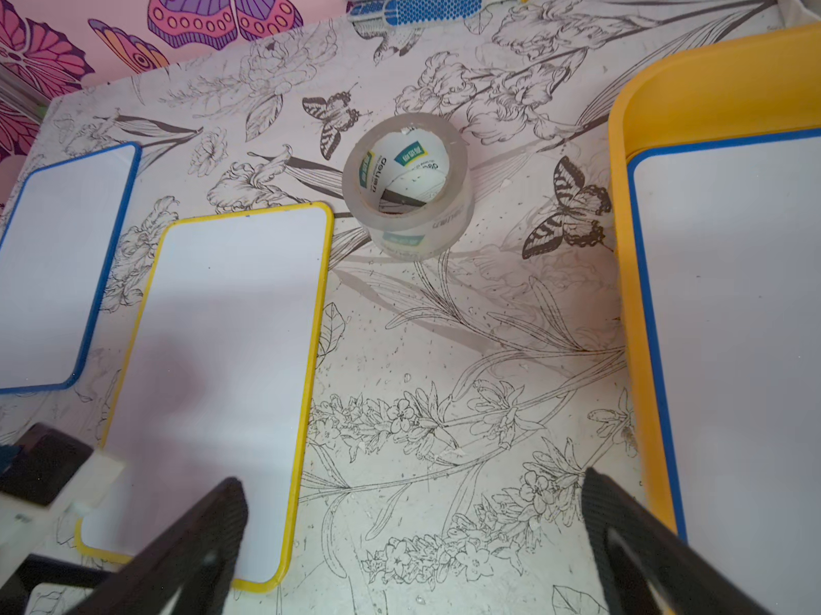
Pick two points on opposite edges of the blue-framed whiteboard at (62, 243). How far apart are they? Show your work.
Actual size ≈ 30.4 cm
Edge pixels: (7, 393), (97, 151)
Apparent size = sqrt((97 - 7)^2 + (393 - 151)^2) = 258 px
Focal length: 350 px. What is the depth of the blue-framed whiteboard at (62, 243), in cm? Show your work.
Distance = focal length * actual size / apparent size = 350 * 30.4 / 258 = 41.2 cm
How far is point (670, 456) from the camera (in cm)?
18.7
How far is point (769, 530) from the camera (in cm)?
17.3
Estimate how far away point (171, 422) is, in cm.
31.4
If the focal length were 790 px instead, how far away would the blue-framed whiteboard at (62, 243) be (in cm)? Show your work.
Distance = focal length * actual size / apparent size = 790 * 30.4 / 258 = 93.1 cm
